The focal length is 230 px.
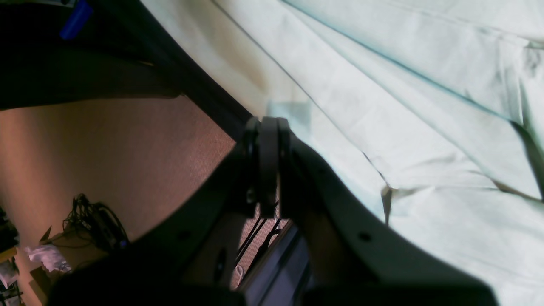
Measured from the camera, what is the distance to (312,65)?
0.170m

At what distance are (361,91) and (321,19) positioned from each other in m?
0.056

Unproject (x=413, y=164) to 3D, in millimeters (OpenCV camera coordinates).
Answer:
(98, 8, 162)

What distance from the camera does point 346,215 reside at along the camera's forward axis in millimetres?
64

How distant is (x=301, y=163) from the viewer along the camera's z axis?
0.288 feet

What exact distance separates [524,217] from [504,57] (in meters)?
0.101

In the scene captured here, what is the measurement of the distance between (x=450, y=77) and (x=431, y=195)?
0.261 ft

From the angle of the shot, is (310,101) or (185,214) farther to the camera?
(310,101)

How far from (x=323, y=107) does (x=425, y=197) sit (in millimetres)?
97

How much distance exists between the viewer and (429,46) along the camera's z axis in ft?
0.461

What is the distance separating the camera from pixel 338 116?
6.81 inches

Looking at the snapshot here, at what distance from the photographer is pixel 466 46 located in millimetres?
134

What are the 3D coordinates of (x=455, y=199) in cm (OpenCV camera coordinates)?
(12.5, 3.1, 15.8)

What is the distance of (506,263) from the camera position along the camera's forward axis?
15.6 centimetres

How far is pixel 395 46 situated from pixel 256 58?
0.099m

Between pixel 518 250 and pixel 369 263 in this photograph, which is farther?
pixel 518 250

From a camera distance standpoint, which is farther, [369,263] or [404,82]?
[404,82]

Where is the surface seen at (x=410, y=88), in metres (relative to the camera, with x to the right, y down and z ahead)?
(0.089, -0.042, 0.150)

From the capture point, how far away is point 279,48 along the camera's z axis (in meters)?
0.176

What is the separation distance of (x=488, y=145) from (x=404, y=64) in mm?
72

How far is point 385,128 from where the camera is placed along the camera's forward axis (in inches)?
6.41
